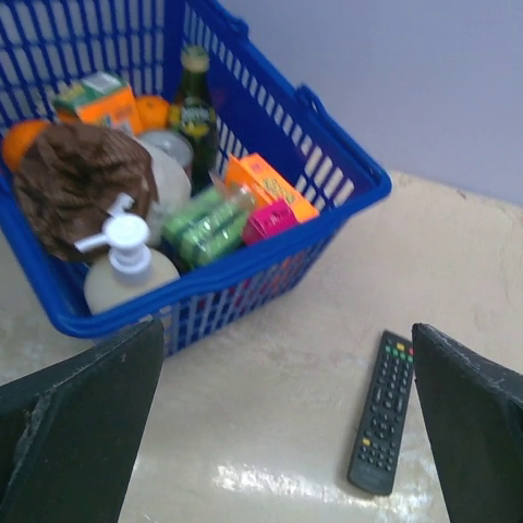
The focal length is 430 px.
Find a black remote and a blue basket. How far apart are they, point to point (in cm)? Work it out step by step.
Black remote: pixel (379, 436), depth: about 44.0 cm
Blue basket: pixel (23, 49), depth: about 44.6 cm
Gap in the image plane: about 55.5 cm
Depth gap = 44.6 - 44.0 = 0.6 cm
Distance = sqrt(gap in the image plane^2 + depth gap^2) = sqrt(55.5^2 + 0.6^2) = 55.5 cm
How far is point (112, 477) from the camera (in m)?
0.110
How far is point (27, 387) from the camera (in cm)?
8.8
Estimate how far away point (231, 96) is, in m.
0.497
